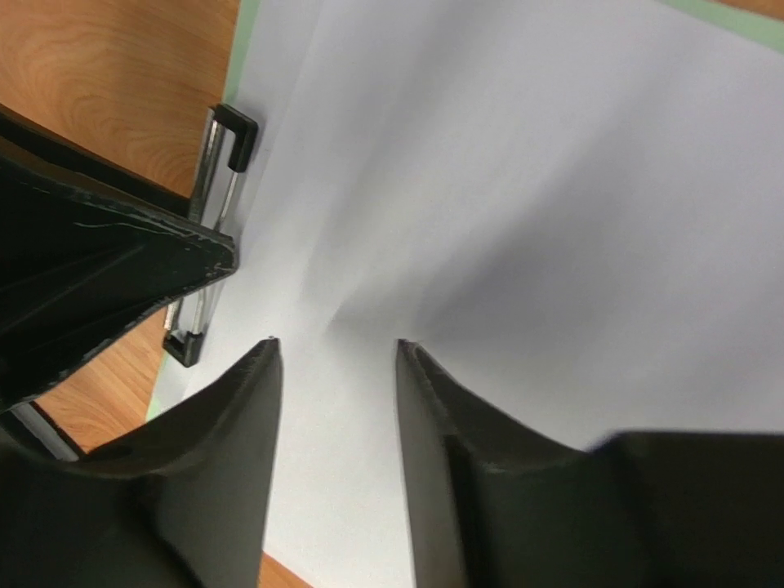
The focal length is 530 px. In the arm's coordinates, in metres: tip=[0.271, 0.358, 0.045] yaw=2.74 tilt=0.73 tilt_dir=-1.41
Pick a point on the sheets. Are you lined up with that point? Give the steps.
Sheets: pixel (337, 349)
Going straight down, the gripper lands at: (375, 320)
Gap right in the picture ≈ -0.014 m
Gap up in the picture ≈ -0.013 m
Picture right, in the arm's axes = (cos(yaw), sin(yaw)) = (cos(2.74), sin(2.74)) = (-0.920, 0.391)
Picture up, in the arm's axes = (-sin(yaw), cos(yaw)) = (-0.391, -0.920)
Move = gap right × picture right + gap up × picture up = -0.014 × (-0.920, 0.391) + (-0.013) × (-0.391, -0.920) = (0.018, 0.006) m
Target = tip + move = (0.271, 0.358) + (0.018, 0.006) = (0.289, 0.364) m
Distance to move = √(0.018² + 0.006²) = 0.019 m
Lined up (within 0.02 m)? 0.019 < 0.02, so yes
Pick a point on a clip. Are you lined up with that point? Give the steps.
Clip: pixel (212, 184)
Going straight down, the gripper lands at: (375, 320)
Gap right in the picture ≈ -0.057 m
Gap up in the picture ≈ 0.044 m
Picture right, in the arm's axes = (cos(yaw), sin(yaw)) = (cos(2.74), sin(2.74)) = (-0.920, 0.391)
Picture up, in the arm's axes = (-sin(yaw), cos(yaw)) = (-0.391, -0.920)
Move = gap right × picture right + gap up × picture up = -0.057 × (-0.920, 0.391) + 0.044 × (-0.391, -0.920) = (0.035, -0.063) m
Target = tip + move = (0.271, 0.358) + (0.035, -0.063) = (0.306, 0.295) m
Distance to move = √(0.035² + (-0.063)²) = 0.072 m
Lined up (within 0.02 m)? 0.072 ≥ 0.02, so no
